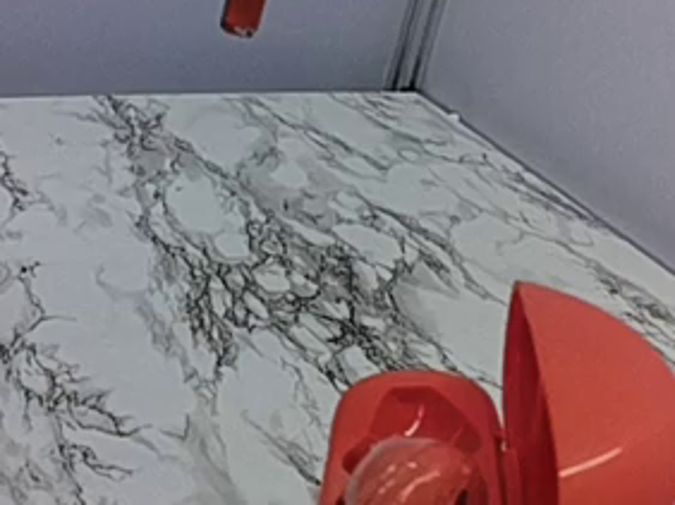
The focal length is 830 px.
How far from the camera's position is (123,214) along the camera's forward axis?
0.542 metres

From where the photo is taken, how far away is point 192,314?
0.470 metres

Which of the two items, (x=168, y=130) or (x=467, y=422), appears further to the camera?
(x=168, y=130)

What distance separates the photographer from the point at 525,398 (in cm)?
8.1

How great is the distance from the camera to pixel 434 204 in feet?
2.182

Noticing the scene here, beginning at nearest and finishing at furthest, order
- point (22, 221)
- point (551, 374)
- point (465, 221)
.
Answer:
point (551, 374) → point (22, 221) → point (465, 221)

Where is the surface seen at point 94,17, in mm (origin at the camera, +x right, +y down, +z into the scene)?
(-229, -215, 725)

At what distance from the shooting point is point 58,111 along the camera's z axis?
2.134 feet

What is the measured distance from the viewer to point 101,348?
42.3cm

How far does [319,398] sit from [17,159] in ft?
0.977

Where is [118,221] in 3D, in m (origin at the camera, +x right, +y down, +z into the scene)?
(-0.145, -0.019, 0.534)

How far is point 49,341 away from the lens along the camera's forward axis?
16.44 inches

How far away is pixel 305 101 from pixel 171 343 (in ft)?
1.358

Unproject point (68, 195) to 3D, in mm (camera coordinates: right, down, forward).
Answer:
(-184, -37, 544)

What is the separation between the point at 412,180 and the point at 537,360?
62.5 cm

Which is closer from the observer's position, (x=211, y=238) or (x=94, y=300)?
(x=94, y=300)

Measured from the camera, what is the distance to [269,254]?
0.545 metres

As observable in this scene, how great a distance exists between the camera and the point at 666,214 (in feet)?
2.276

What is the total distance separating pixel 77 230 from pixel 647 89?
19.64 inches

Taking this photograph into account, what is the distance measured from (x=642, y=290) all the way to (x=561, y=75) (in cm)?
26.1

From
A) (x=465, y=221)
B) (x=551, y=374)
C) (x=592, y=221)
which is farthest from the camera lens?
(x=592, y=221)

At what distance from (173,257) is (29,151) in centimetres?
16.0

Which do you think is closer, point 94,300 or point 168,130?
point 94,300
